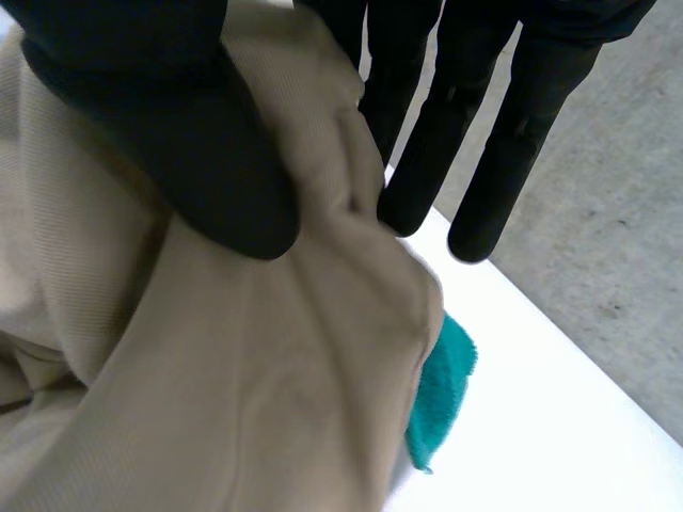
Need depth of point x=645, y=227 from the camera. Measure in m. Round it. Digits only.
0.56
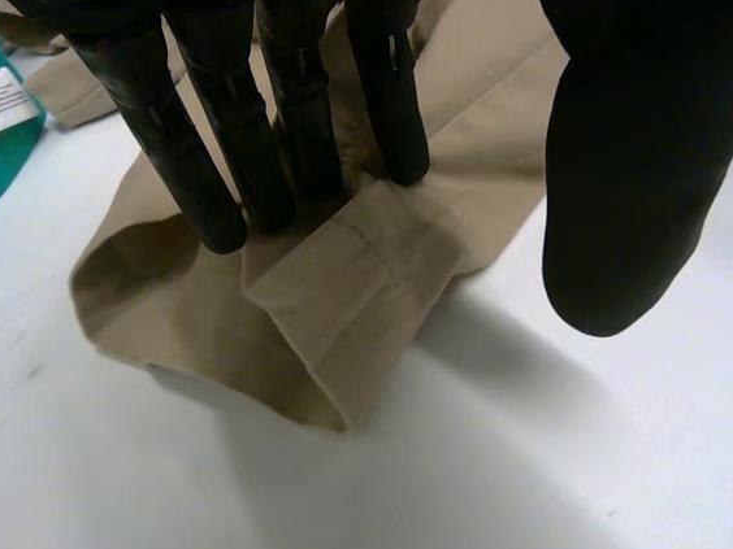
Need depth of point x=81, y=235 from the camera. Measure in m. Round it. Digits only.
0.25
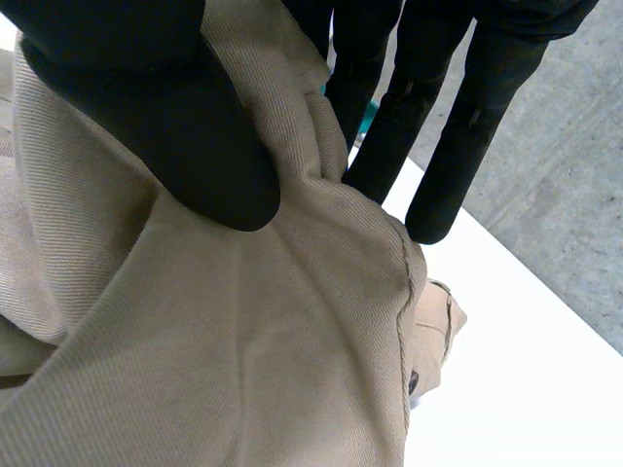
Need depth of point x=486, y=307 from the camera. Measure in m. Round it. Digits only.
0.45
